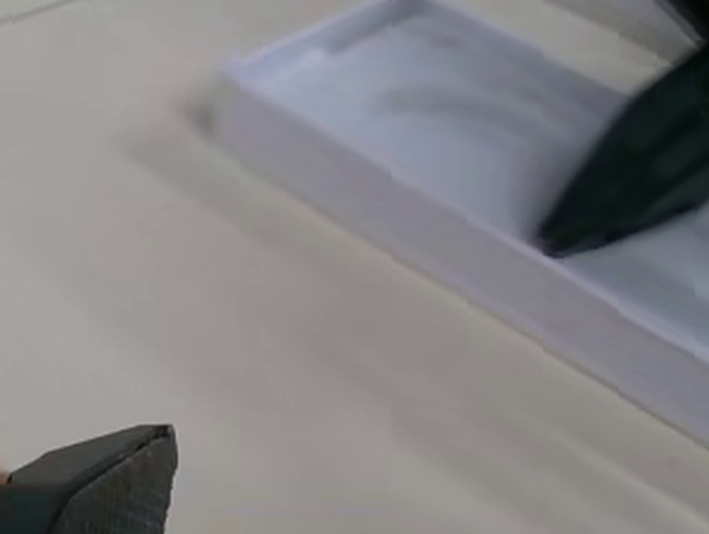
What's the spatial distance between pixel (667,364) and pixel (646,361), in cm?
About 0.5 cm, straight-line.
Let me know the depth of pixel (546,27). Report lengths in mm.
Around 354 mm.
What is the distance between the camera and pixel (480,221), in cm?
Close to 23.5 cm.
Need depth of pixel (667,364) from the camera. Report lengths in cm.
It's 21.5 cm away.
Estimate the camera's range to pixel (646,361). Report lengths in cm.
Maybe 21.5 cm.
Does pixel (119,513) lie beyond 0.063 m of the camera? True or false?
True
